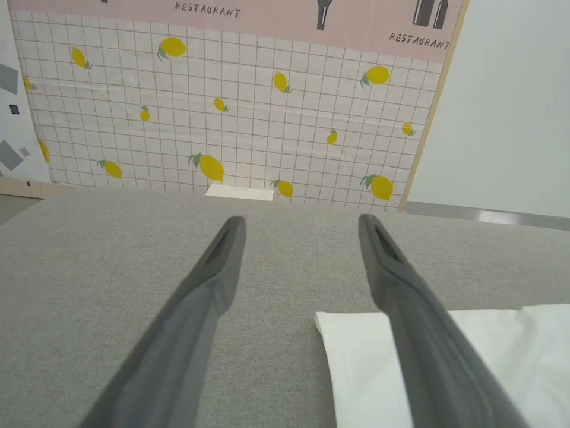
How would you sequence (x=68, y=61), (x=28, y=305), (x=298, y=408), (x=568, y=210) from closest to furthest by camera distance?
(x=298, y=408) < (x=28, y=305) < (x=68, y=61) < (x=568, y=210)

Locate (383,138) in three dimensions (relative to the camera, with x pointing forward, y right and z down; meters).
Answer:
(0.926, 0.317, -0.244)

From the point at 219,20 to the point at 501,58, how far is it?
0.94 m

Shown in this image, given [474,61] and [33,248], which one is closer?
[33,248]

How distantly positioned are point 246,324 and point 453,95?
1.11 metres

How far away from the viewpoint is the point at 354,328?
0.28m

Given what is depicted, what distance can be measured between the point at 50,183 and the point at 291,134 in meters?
0.89

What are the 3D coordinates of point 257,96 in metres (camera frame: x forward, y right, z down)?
(0.871, -0.083, -0.359)

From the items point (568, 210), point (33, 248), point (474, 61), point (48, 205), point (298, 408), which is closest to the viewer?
point (298, 408)

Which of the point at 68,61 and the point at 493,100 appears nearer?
the point at 68,61

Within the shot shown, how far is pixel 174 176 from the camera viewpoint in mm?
1020

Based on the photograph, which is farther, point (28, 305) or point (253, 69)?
point (253, 69)

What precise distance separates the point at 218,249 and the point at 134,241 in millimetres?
325

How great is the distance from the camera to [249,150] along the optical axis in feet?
3.15

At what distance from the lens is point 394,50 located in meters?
0.80

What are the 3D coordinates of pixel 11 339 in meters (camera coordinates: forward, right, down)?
(0.244, -0.233, 0.108)

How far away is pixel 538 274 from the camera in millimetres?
383

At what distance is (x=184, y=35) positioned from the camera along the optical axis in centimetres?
79.3

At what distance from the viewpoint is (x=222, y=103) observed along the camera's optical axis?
0.89 m

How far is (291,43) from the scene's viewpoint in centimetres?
79.7

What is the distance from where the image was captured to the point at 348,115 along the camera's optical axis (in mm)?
892

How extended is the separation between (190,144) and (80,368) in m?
0.82

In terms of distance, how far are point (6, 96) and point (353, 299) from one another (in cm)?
119.8
